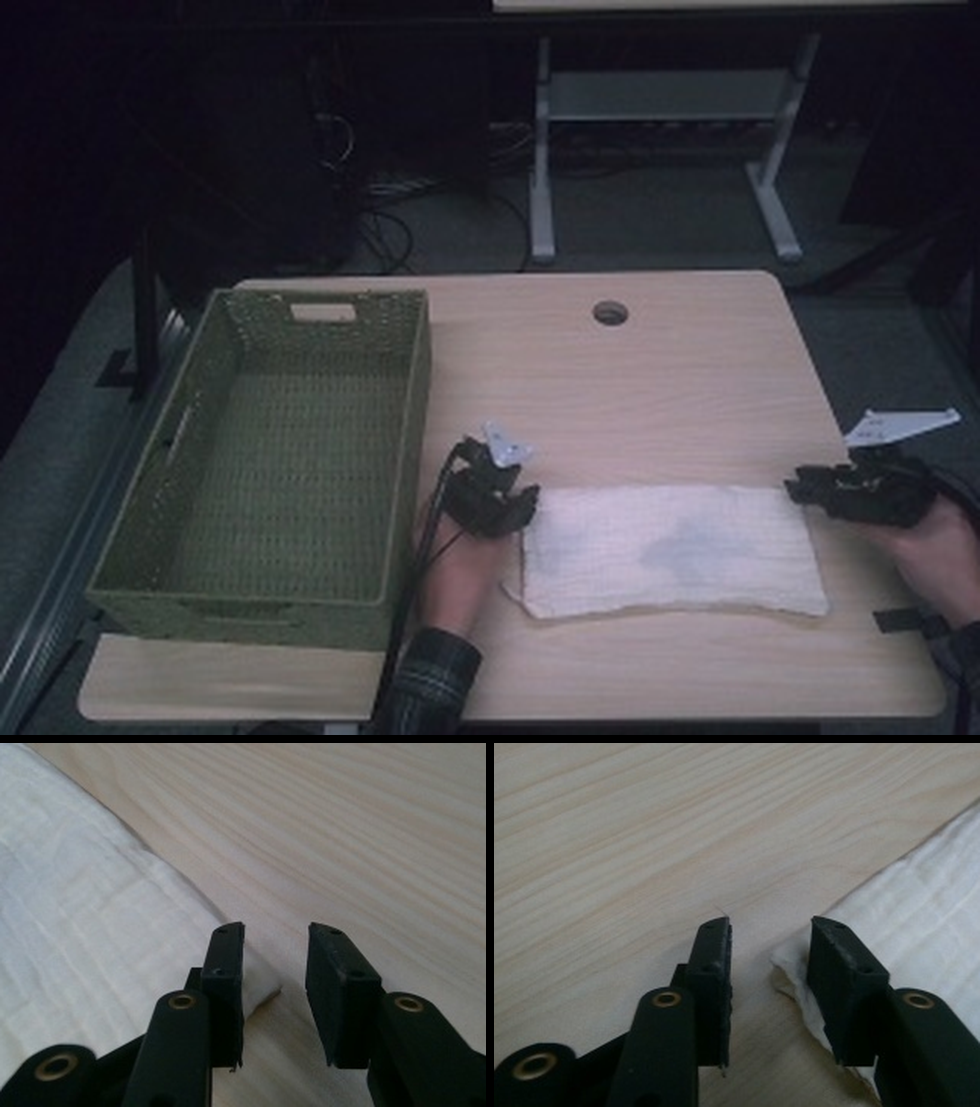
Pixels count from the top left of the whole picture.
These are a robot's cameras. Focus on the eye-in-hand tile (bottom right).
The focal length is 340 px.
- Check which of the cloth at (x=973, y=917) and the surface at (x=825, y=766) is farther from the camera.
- The surface at (x=825, y=766)
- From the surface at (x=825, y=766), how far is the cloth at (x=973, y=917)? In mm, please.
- Approximately 95 mm
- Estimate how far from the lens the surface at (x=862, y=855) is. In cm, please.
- Approximately 13.7 cm
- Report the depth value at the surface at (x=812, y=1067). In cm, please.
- Approximately 10.1 cm
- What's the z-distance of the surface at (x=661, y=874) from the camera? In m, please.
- Approximately 0.135 m
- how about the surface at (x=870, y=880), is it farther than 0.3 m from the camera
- No
